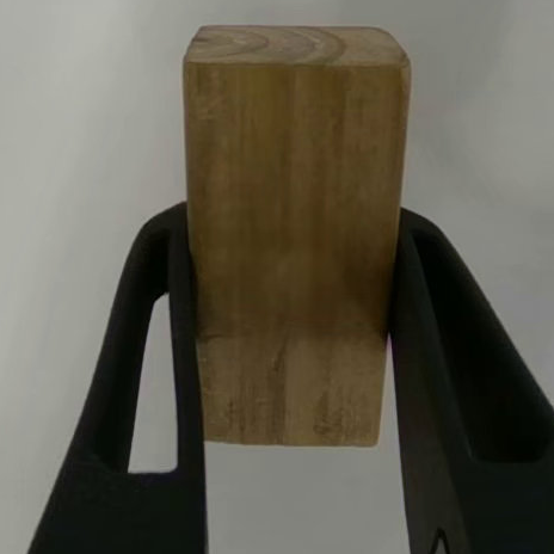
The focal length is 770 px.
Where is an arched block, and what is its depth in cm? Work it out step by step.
Pixel: (295, 231)
Endpoints: (190, 237), (396, 237)
Span in pixels = 396 - 190 = 206 px
True span ≈ 2.9 cm
Depth = focal length · true span / span in pixels = 770 · 2.9 / 206 = 10.8 cm
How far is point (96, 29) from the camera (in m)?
0.172
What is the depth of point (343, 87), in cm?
9.9
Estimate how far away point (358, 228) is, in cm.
10.8
